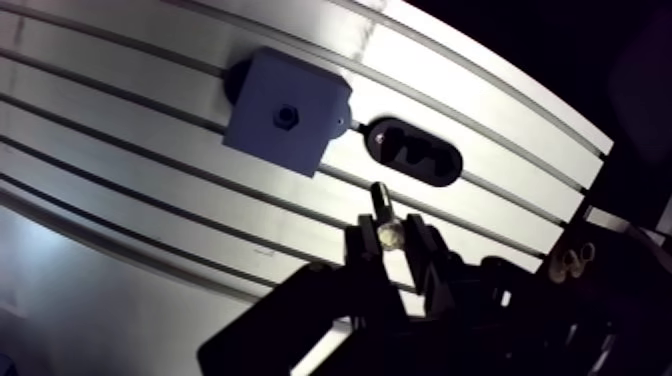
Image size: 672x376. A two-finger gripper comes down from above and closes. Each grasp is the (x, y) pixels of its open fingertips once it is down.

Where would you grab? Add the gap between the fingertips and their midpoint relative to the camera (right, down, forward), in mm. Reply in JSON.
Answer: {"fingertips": [[384, 177], [440, 131]], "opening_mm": 69, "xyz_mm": [86, -35, 355]}

